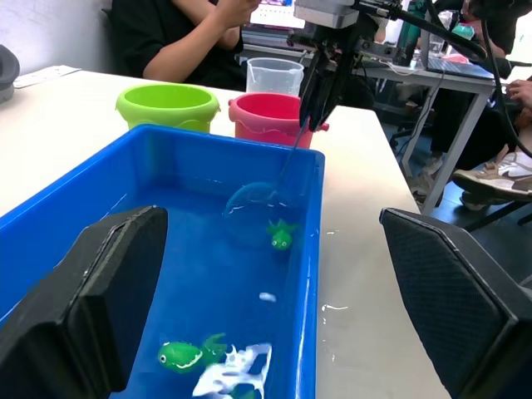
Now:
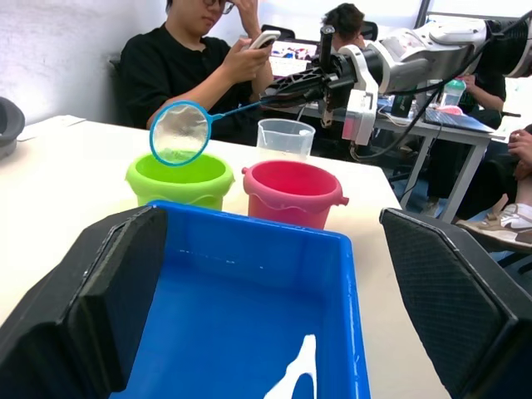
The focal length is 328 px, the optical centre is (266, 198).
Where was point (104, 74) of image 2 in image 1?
[97, 23]
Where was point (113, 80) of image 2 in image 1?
[107, 30]
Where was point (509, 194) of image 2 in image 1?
[510, 143]
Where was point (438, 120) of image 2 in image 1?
[441, 69]
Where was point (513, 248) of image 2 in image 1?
[509, 196]
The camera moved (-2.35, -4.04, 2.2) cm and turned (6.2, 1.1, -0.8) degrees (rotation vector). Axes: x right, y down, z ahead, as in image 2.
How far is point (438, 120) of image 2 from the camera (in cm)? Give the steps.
In image 1: (441, 69)
Lens distortion: small
Without the rotation = (441, 69) rotated by (-6.2, -1.1, 0.8) degrees = (429, 112)
Disparity in x = 429 - 438 = -9 px, too small to triangulate
Estimated depth ~ 115.3 cm
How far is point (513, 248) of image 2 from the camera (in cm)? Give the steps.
In image 1: (509, 196)
Lens distortion: small
Without the rotation = (509, 196) rotated by (-6.2, -1.1, 0.8) degrees = (500, 235)
Disparity in x = 500 - 513 = -13 px
Pixels from centre = 500 - 266 = 234 px
Depth = (focal length * move right - pixels from centre * move ahead) / disparity = (328 * (-2.35) - 234 * 2.2) / (-13) = (-770.8 - 514.8) / (-13) = -1285.6 / (-13) = 98.9 cm
